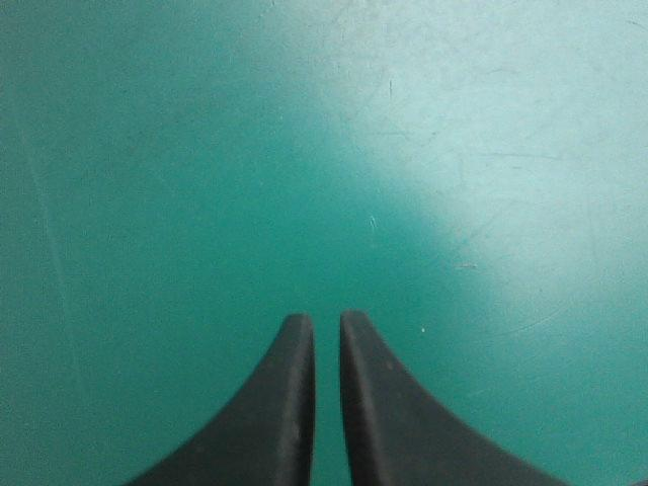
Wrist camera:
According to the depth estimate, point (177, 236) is 279 millimetres from the camera.
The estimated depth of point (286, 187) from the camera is 266 millimetres.
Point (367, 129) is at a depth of 257 millimetres.
